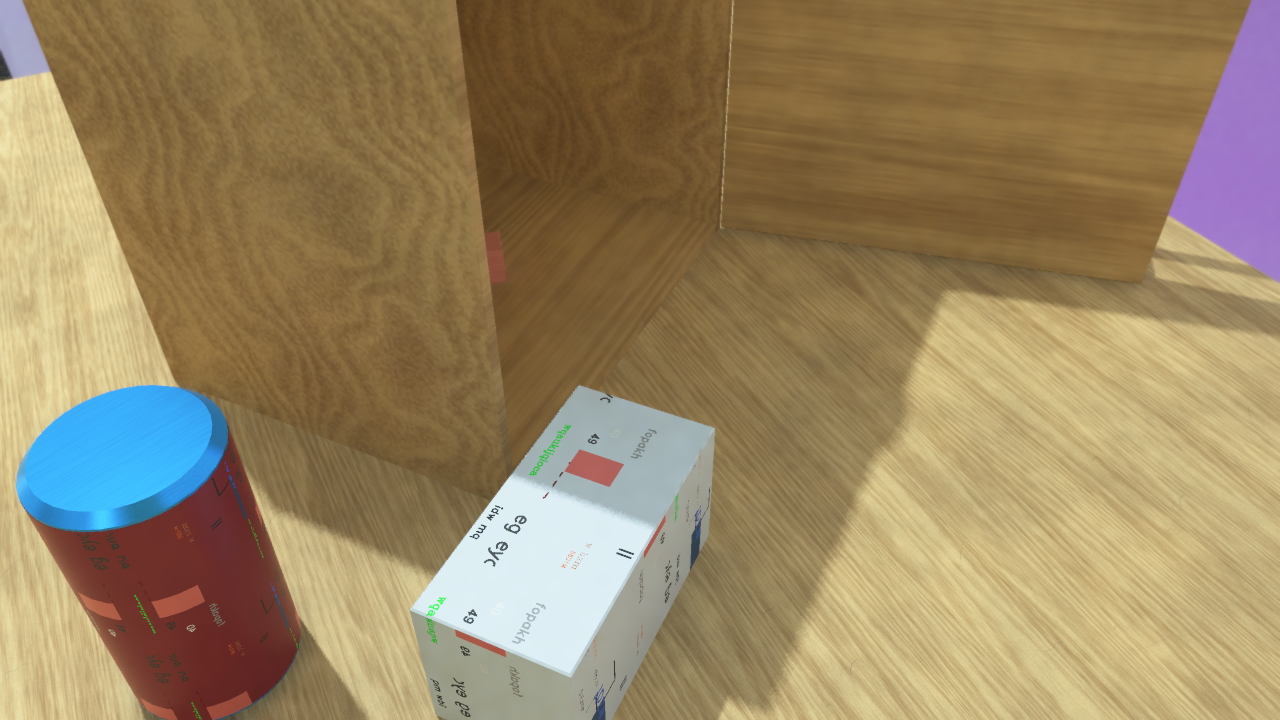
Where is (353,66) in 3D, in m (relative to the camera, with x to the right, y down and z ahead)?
(-0.098, -0.101, 0.359)

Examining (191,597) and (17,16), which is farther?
(17,16)

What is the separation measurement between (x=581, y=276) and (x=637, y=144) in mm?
94

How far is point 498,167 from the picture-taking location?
2.297 feet

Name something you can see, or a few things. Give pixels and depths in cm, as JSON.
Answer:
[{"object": "box", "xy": [569, 566], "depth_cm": 37.2}]

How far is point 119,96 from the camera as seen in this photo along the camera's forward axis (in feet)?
1.396

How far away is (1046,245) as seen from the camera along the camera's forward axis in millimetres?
605

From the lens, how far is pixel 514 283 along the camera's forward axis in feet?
1.983

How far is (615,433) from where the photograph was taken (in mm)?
422

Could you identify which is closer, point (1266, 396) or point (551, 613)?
point (551, 613)

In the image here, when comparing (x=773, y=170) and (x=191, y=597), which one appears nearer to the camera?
(x=191, y=597)

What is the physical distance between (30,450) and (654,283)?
342mm

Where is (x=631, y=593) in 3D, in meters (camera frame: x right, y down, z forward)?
(-0.003, 0.084, 0.378)

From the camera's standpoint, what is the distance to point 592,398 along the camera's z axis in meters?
0.437

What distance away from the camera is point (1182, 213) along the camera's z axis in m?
2.087

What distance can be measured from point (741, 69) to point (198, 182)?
0.966ft

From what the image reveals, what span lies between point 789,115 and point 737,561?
0.875 feet

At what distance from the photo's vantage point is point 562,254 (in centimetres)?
62.6
